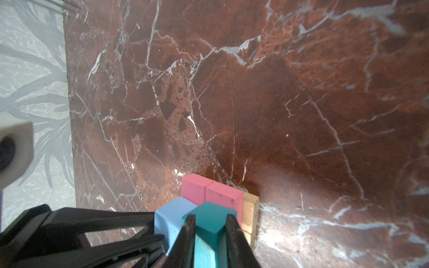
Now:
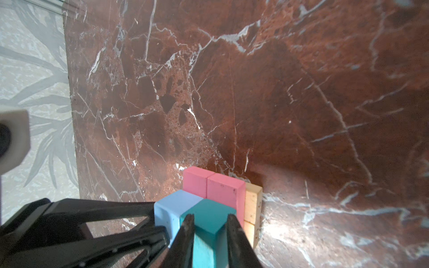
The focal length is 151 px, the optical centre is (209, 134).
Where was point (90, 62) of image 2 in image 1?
[90, 63]
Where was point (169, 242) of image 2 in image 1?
[167, 250]
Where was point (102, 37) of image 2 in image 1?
[103, 40]
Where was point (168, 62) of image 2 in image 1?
[169, 69]
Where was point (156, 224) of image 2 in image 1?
[155, 233]
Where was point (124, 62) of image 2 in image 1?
[124, 66]
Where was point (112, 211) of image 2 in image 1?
[111, 221]
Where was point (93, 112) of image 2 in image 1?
[91, 113]
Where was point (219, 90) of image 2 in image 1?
[219, 100]
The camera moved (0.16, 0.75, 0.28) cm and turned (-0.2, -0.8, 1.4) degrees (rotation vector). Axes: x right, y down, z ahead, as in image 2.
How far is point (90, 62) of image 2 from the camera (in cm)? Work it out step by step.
Same point in image 1: (90, 63)
Lens distortion: small
Without the rotation = (90, 63) rotated by (0.2, 0.8, -1.4) degrees = (92, 66)
Parallax in y = 66 - 62 = 4 px, too small to triangulate
Depth ~ 33.6 cm
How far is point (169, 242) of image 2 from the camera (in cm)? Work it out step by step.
Same point in image 1: (167, 250)
Lens distortion: small, but non-square pixels can throw off triangulation
Depth ~ 11.1 cm
